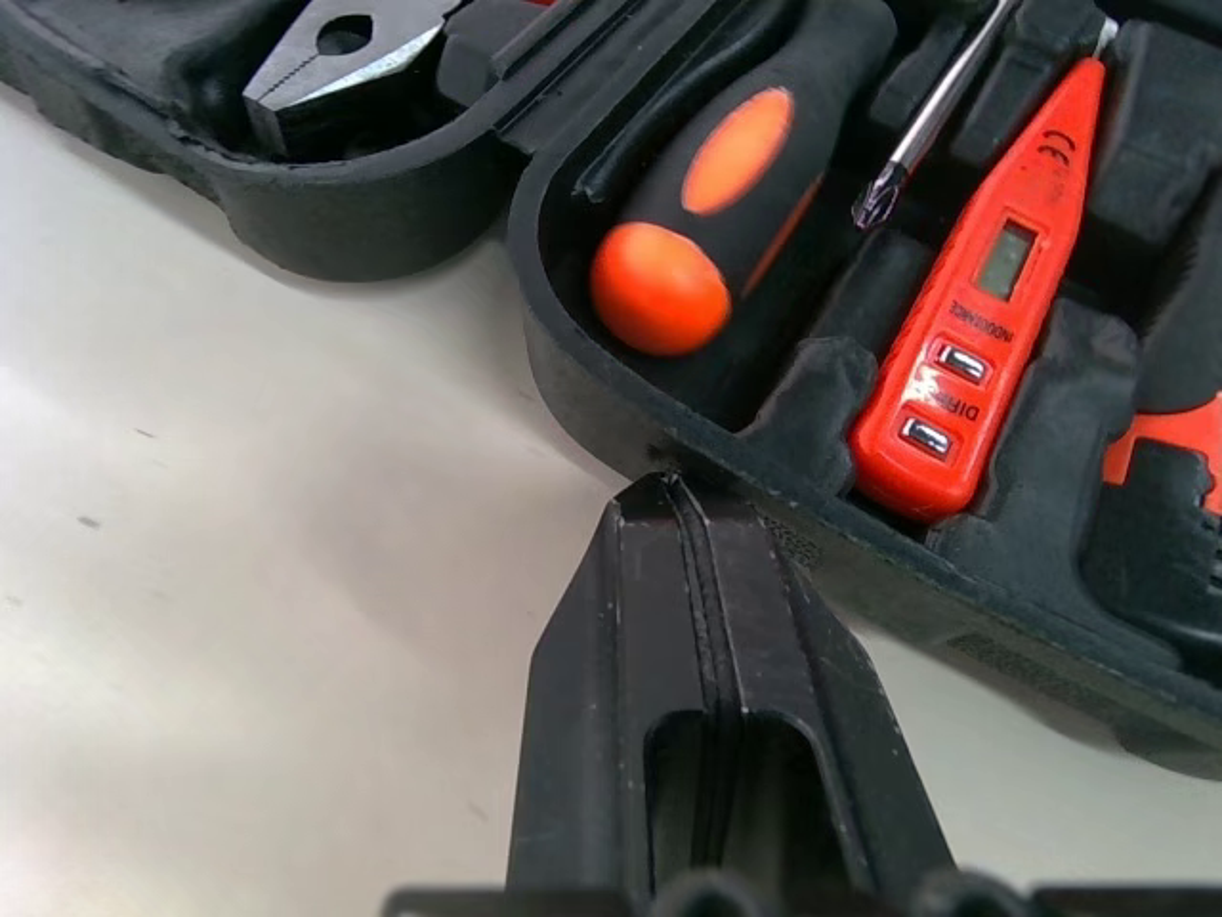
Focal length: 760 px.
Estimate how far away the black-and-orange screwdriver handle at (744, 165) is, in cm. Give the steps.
Actual size ≈ 2.2 cm
Opposite edges: (683, 126), (809, 207)
Size in pixels = √((809 - 683)² + (207 - 126)²) = 150 px
Depth = focal length × actual size / size in pixels = 760 × 2.2 / 150 = 11.1 cm
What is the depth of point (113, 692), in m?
0.094
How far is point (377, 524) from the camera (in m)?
0.105
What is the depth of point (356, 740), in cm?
9.5
